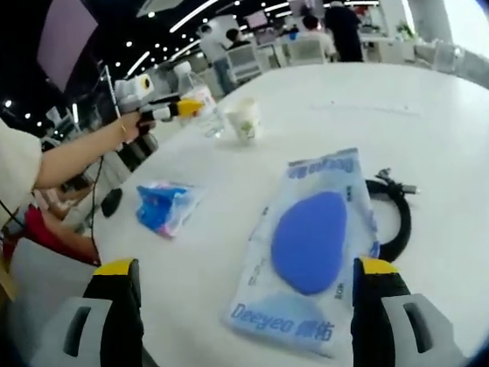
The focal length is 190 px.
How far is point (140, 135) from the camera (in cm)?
35.9
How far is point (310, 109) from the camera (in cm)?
40.8
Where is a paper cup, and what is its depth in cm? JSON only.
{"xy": [245, 118], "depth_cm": 33.8}
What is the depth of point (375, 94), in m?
0.37
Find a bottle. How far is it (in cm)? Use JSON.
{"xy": [206, 110], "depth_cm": 33.9}
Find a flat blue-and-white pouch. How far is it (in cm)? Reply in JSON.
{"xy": [310, 244], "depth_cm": 16.0}
